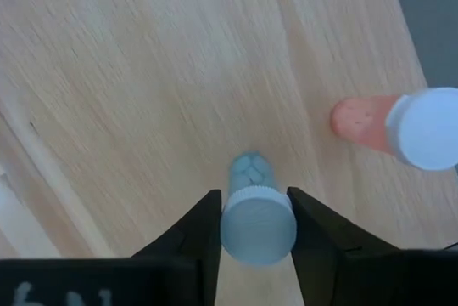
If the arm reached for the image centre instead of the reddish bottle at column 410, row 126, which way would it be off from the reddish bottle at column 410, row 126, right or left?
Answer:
Left.
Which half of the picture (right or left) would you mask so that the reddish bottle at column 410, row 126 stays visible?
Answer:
Left.
